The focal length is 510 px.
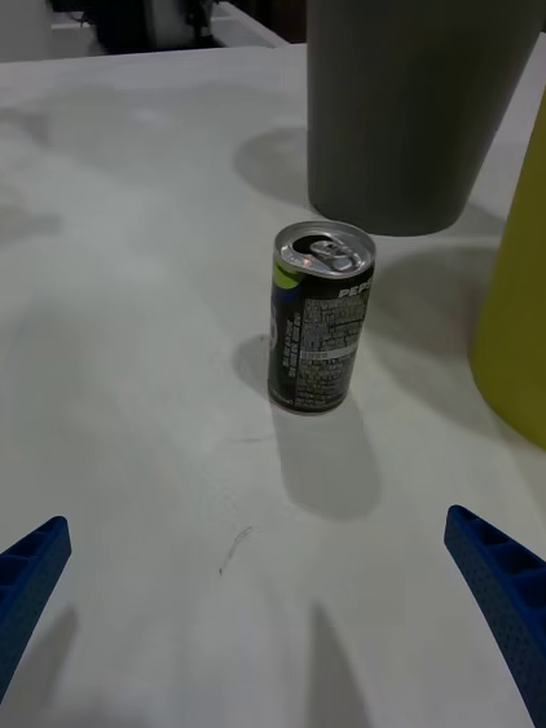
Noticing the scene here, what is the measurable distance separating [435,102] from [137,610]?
1.292 feet

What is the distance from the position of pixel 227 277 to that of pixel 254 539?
0.748ft

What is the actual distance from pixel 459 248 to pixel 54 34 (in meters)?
3.018

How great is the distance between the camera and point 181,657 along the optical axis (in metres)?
0.209

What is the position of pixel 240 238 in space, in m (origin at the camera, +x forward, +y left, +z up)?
(0.458, 0.030, 0.112)

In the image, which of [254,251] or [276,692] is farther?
[254,251]

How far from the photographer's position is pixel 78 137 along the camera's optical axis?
0.602m

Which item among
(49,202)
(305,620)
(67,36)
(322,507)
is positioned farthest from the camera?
(67,36)

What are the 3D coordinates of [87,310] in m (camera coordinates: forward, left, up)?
(0.372, 0.137, 0.039)

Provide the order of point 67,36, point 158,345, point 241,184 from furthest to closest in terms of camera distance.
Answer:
point 67,36 → point 241,184 → point 158,345

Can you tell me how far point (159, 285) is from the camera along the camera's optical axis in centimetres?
40.0

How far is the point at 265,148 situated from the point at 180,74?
307 mm

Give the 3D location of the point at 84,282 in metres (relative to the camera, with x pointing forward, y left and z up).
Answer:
(0.397, 0.148, 0.064)

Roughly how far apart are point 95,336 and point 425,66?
0.302m

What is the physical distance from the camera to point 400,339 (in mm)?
369

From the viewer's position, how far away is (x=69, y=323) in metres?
0.359

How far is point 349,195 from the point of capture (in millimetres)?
460

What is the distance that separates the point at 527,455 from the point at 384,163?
0.857ft

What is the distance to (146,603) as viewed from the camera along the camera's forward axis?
22.4 centimetres

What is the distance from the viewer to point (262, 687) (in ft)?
0.667

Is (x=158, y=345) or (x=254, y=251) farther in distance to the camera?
(x=254, y=251)

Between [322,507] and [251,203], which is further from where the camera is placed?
[251,203]

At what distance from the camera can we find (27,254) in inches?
16.58
